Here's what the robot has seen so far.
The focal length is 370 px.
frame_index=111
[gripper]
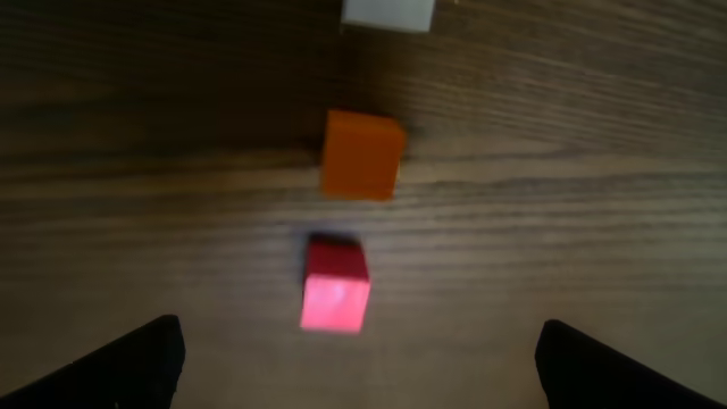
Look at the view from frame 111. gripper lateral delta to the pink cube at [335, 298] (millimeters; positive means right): -11
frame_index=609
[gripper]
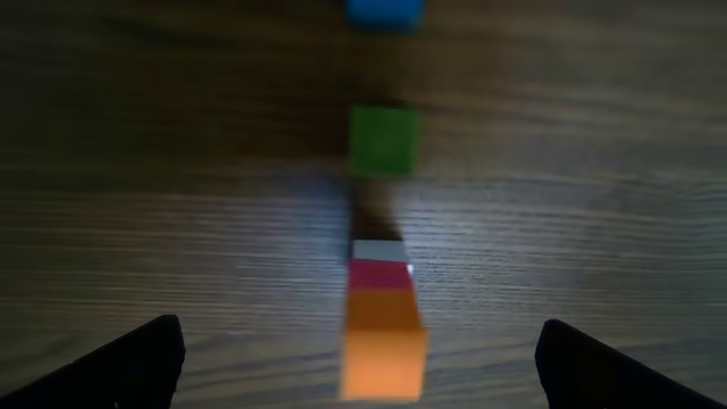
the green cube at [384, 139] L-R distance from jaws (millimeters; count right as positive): +7
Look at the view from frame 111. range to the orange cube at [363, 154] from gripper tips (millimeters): 59
